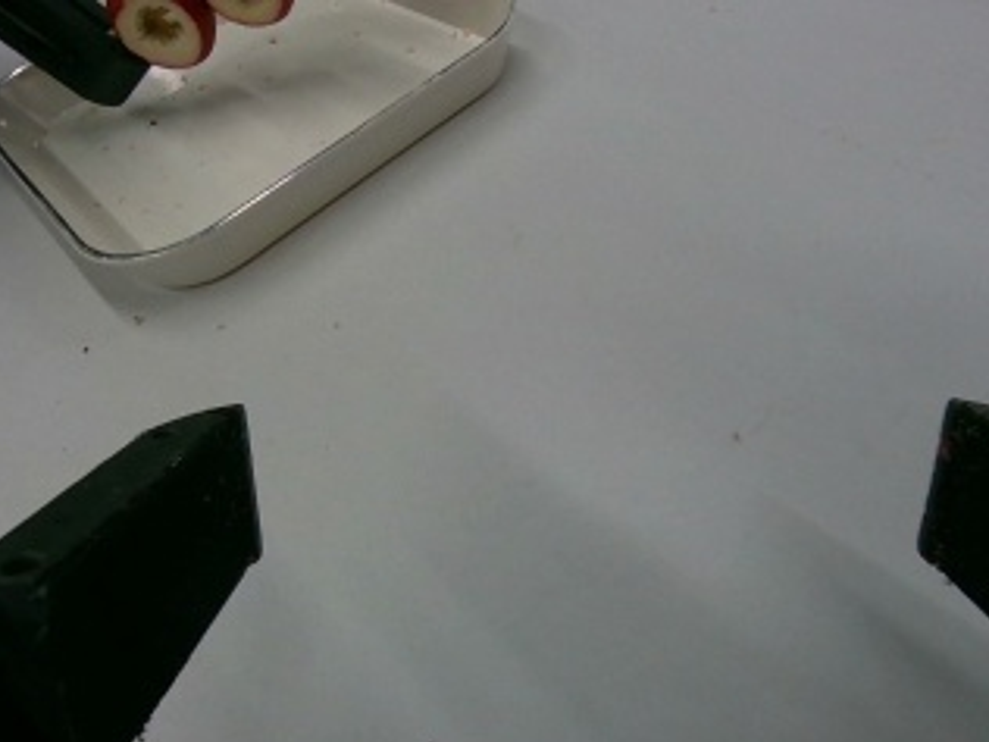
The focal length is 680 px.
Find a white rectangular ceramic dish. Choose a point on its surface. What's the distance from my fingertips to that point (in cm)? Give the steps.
Where the fingertips would meet: at (578, 414), depth ≈ 11.2 cm
White rectangular ceramic dish: at (173, 180), depth ≈ 21.5 cm
Ahead = object depth − fingertip depth = 21.5 − 11.2 = 10.3 cm
Right of the fingertips ≈ -12.0 cm
Down from the fingertips ≈ -6.8 cm
Distance = √(ahead² + right² + down²) = √(10.3² + (-12.0)² + (-6.8)²) = 17.2 cm
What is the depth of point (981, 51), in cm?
18.8
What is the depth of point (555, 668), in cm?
11.4
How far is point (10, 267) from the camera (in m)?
0.21
